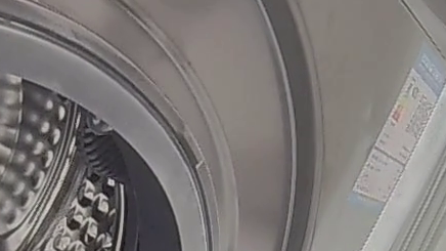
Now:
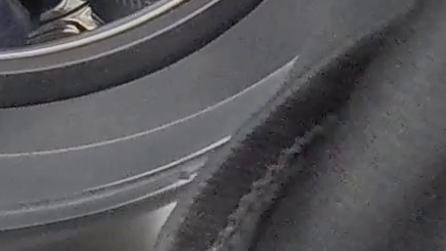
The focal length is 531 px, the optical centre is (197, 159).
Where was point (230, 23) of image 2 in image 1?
out of view
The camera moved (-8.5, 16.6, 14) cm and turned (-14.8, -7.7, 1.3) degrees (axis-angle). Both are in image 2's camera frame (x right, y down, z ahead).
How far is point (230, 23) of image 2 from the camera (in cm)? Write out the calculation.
In image 1: out of view, so can't triangulate
Depth ≈ 21.4 cm
